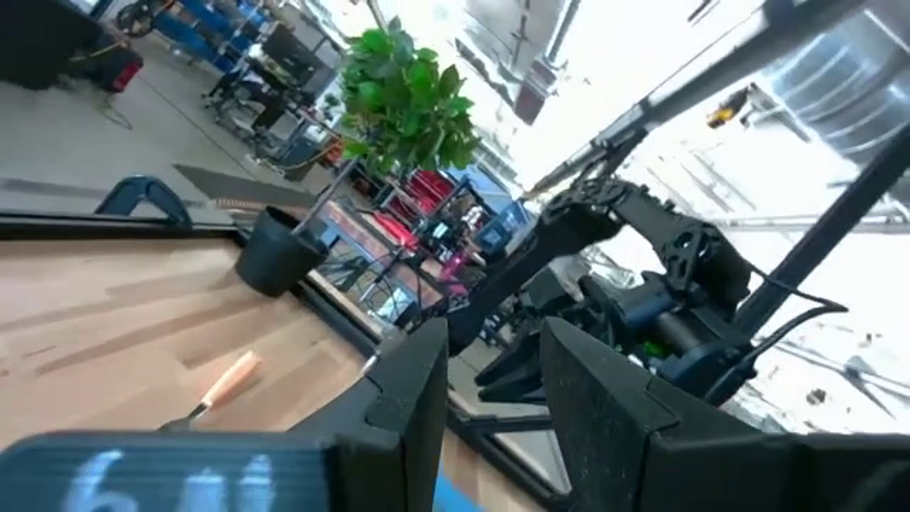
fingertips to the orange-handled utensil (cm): 43.6
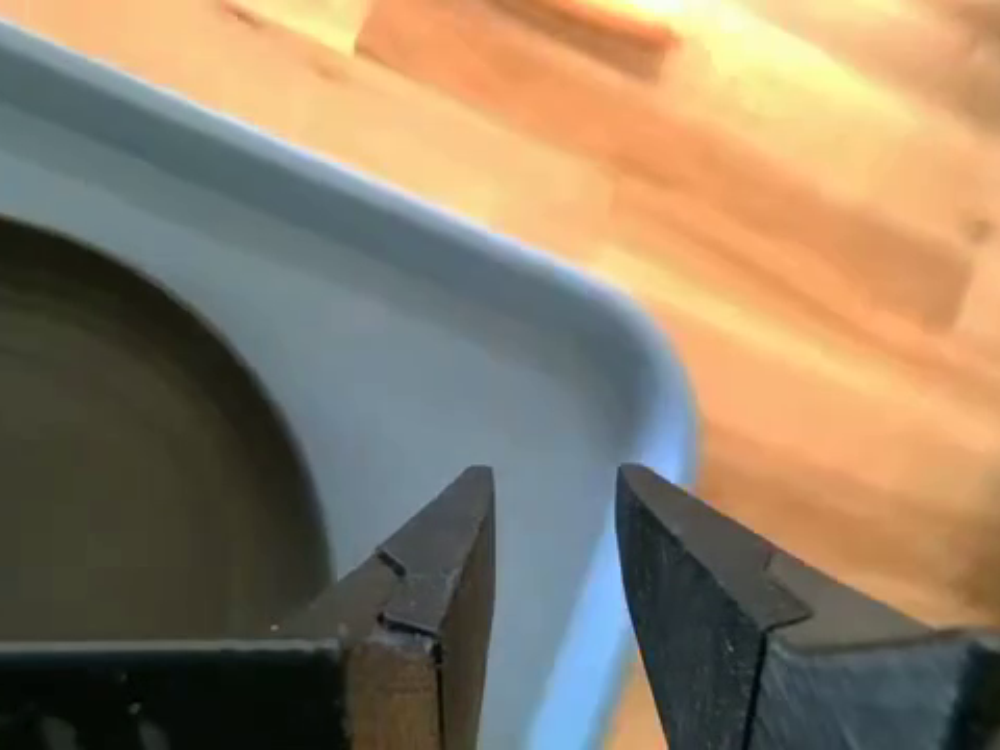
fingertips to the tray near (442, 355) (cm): 16.2
